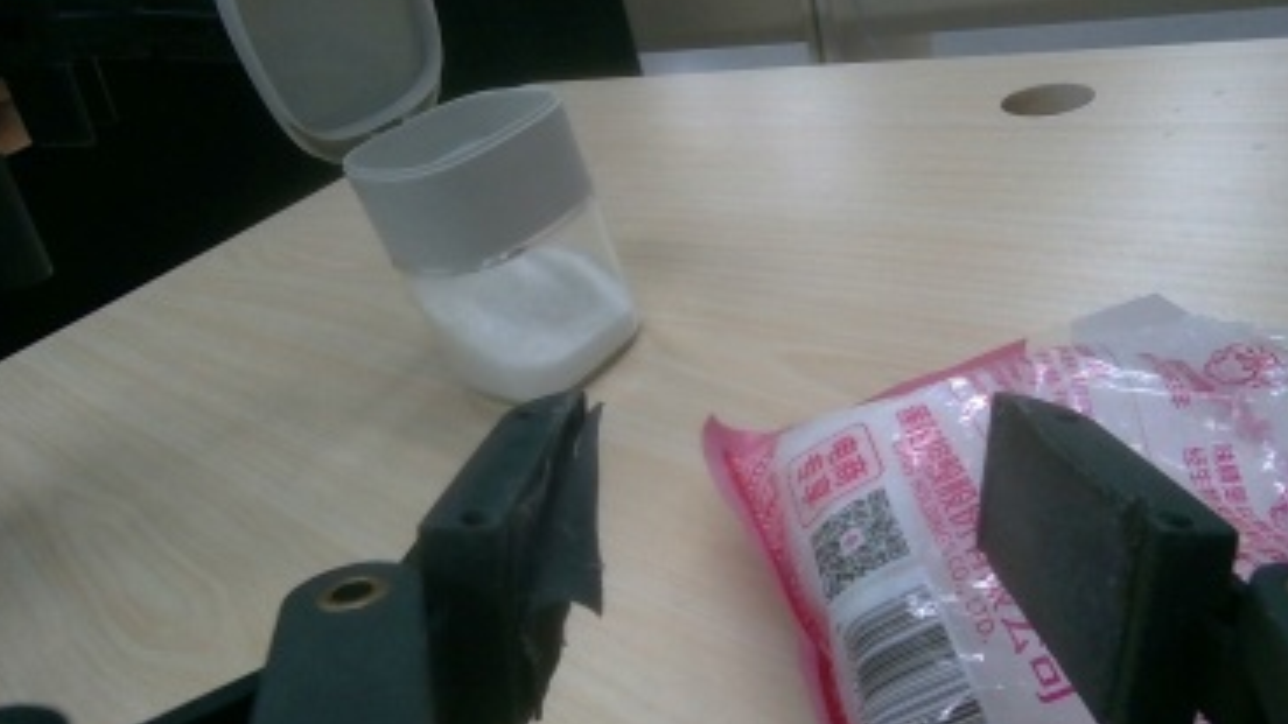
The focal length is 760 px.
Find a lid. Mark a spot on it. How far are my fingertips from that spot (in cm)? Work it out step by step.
Where the fingertips would meet: at (776, 436), depth ≈ 11.2 cm
Lid: at (334, 33), depth ≈ 28.8 cm
Forward = object depth - fingertip depth = 28.8 - 11.2 = 17.6 cm
Right of the fingertips ≈ -15.4 cm
Down from the fingertips ≈ -14.3 cm
Distance = sqrt(forward^2 + right^2 + down^2) = sqrt(17.6^2 + (-15.4)^2 + (-14.3)^2) = 27.4 cm
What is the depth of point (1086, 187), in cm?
34.7
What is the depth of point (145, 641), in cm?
25.9
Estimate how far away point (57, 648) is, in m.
0.267
